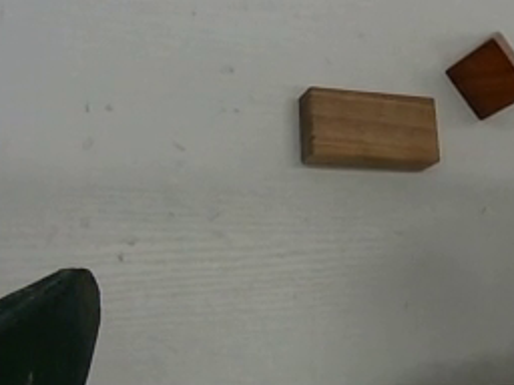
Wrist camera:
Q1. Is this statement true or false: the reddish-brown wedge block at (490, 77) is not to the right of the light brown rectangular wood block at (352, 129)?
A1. False.

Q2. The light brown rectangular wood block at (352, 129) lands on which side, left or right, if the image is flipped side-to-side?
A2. Left.

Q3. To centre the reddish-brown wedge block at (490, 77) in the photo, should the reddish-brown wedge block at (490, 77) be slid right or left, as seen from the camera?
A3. Left.

